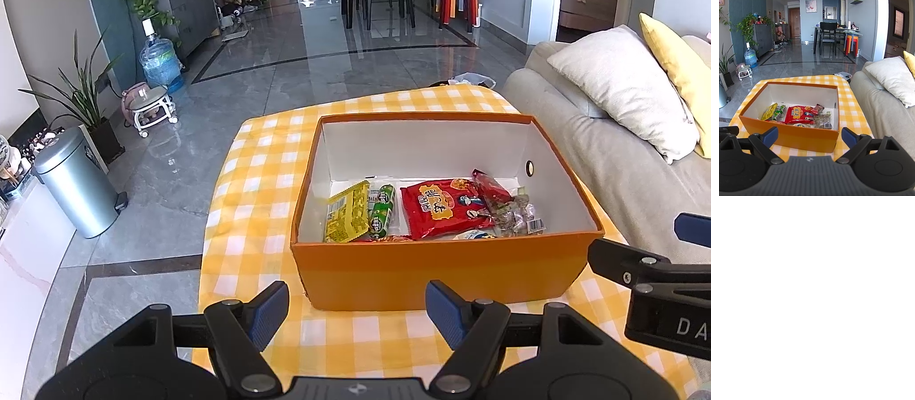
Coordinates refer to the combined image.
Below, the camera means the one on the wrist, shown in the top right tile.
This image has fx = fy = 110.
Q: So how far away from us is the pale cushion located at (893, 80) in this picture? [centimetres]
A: 56.6
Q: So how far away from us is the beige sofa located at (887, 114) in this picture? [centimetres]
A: 50.3
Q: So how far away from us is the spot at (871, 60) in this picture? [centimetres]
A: 216.5
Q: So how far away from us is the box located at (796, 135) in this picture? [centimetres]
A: 28.2
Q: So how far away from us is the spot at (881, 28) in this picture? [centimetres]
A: 163.5
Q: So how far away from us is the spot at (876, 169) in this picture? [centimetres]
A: 4.6
